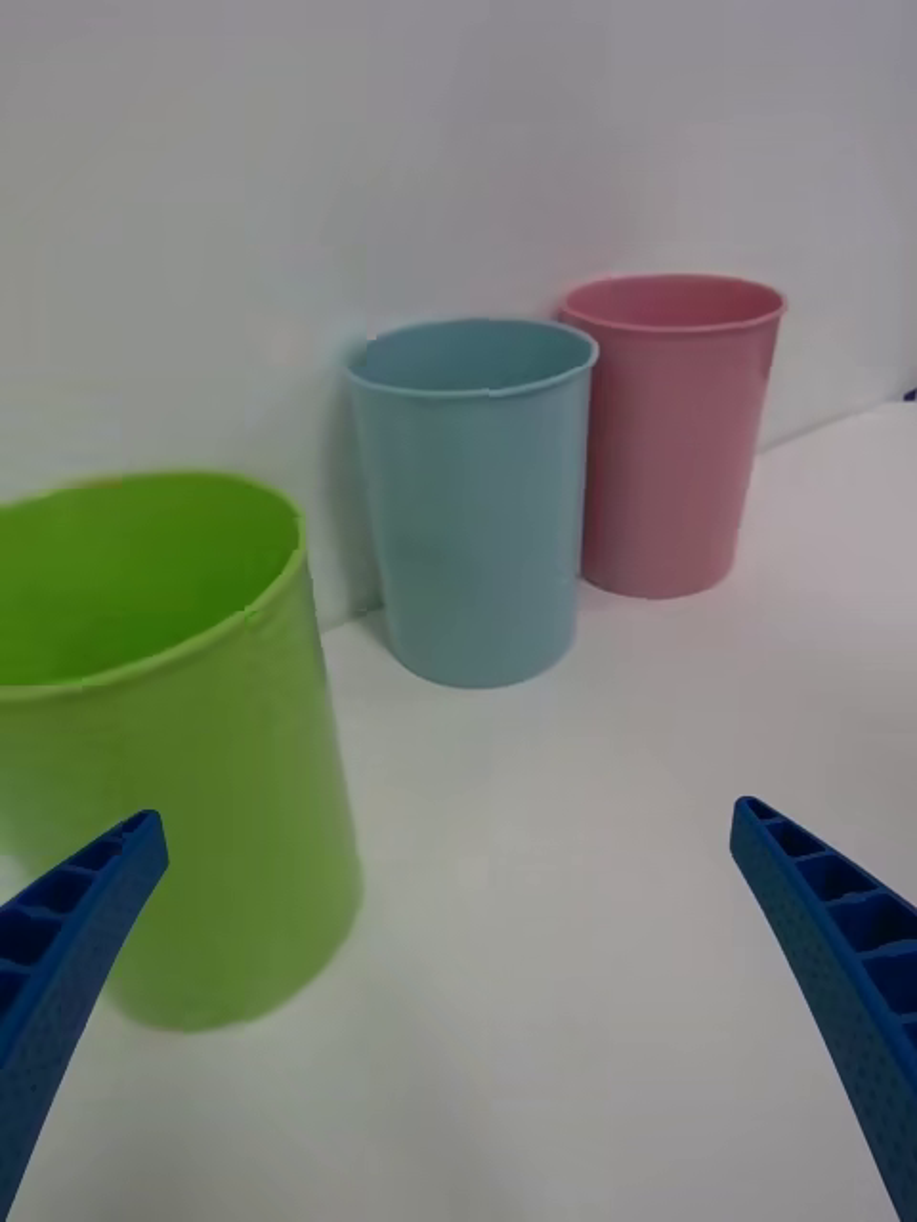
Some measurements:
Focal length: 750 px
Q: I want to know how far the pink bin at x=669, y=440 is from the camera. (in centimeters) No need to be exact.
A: Around 54 cm
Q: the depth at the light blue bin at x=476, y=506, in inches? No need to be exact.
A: Around 18 in
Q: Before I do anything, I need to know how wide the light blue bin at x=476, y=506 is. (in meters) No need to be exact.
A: Around 0.15 m
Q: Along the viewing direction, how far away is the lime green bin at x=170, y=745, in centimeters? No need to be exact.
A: Around 25 cm
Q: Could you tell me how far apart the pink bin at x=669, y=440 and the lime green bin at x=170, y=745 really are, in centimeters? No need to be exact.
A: Around 42 cm
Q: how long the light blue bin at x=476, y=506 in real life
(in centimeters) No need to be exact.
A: Around 27 cm
